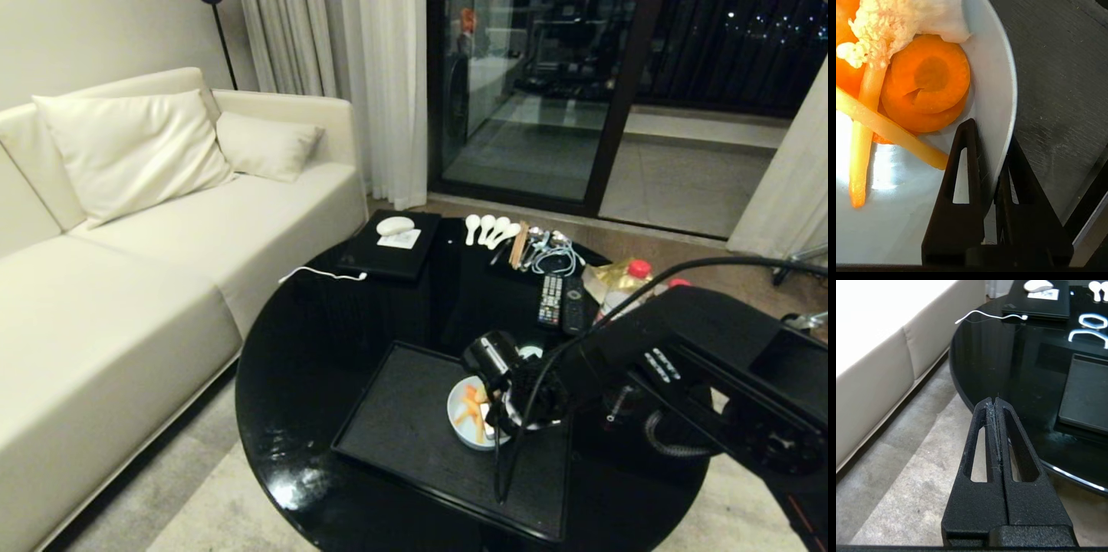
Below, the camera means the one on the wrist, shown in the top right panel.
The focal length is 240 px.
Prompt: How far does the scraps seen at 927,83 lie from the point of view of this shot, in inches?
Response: 4.8 inches

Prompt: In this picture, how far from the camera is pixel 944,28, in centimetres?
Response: 11.1 centimetres

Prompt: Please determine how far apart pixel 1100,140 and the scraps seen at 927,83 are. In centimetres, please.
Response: 11.4 centimetres

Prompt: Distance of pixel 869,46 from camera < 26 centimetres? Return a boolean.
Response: true

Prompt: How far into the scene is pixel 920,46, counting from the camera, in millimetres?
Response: 117 millimetres

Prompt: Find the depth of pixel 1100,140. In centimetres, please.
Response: 15.8 centimetres

